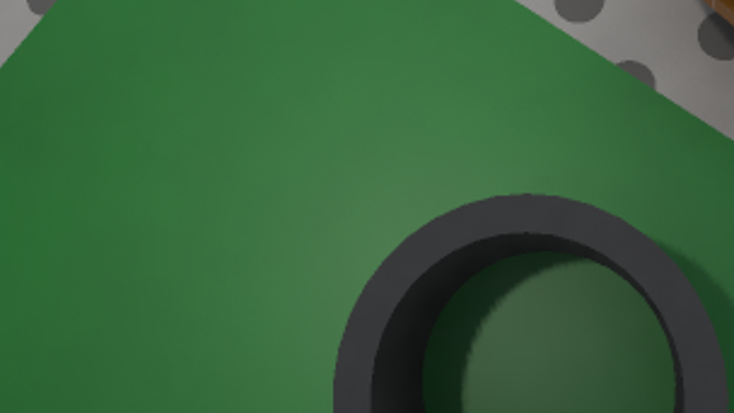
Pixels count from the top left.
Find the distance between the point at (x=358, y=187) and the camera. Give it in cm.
26.3 centimetres
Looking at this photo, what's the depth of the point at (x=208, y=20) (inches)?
11.5 inches
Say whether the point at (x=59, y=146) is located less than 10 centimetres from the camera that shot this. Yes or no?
no
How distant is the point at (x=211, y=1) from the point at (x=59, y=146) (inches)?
2.9 inches
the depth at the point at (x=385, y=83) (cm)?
26.6 centimetres
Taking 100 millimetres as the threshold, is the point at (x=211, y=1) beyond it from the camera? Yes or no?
yes
